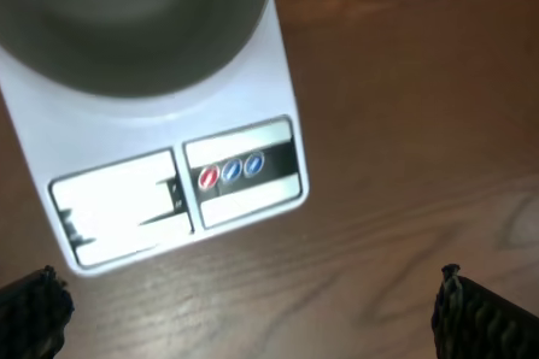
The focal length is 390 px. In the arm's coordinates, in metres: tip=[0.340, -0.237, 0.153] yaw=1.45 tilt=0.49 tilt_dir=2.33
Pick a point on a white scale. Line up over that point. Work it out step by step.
White scale: at (162, 170)
Spot straight below the gripper: (175, 197)
Offset right in the picture ≈ -0.007 m
Offset up in the picture ≈ 0.016 m
Picture right, in the arm's axes = (cos(yaw), sin(yaw)) = (cos(1.45), sin(1.45)) = (0.121, 0.993)
Picture up, in the arm's axes = (-sin(yaw), cos(yaw)) = (-0.993, 0.121)
Move = offset right · picture right + offset up · picture up = -0.007 · (0.121, 0.993) + 0.016 · (-0.993, 0.121) = (-0.017, -0.005) m
Goal = tip + move = (0.340, -0.237) + (-0.017, -0.005) = (0.323, -0.242) m
Distance to move = √((-0.017)² + (-0.005)²) = 0.018 m
Lined up before moving (within 0.02 m)? 0.018 < 0.02, so yes
